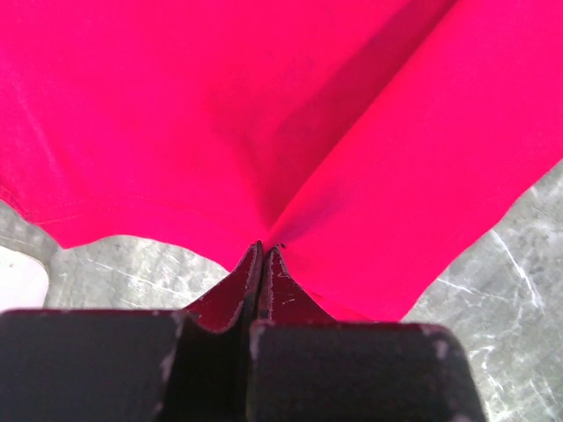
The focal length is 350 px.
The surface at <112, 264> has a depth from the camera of 0.219 metres.
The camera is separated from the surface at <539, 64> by 0.159 metres.
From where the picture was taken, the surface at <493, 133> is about 0.174 metres away.
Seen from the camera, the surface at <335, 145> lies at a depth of 0.180 metres.
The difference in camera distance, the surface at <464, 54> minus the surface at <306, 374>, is 0.127 metres.
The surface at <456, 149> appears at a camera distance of 0.178 metres.
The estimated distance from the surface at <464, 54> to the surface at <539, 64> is 0.036 metres.
